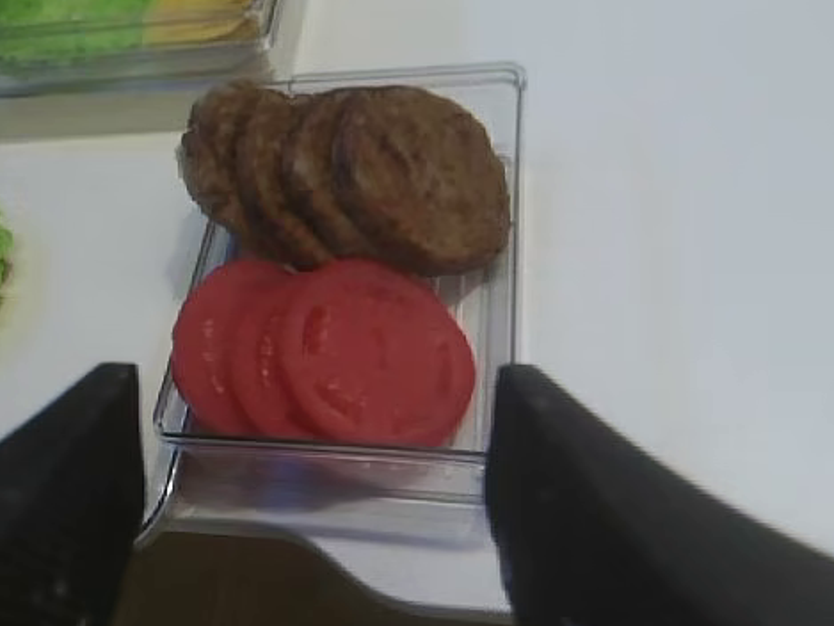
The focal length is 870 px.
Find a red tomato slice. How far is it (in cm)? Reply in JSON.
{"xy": [377, 363], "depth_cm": 33.5}
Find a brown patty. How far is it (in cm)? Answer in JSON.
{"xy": [417, 169], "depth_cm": 37.0}
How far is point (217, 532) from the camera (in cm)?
35.4
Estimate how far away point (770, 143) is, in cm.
39.4
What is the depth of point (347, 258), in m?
0.360
